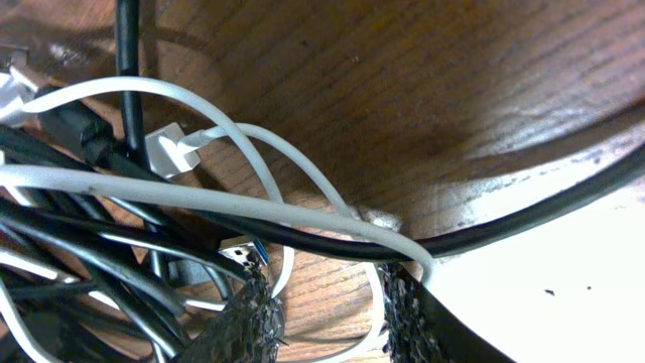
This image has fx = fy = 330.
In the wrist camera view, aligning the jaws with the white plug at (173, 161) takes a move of 1.7 in to the left and 1.4 in up.
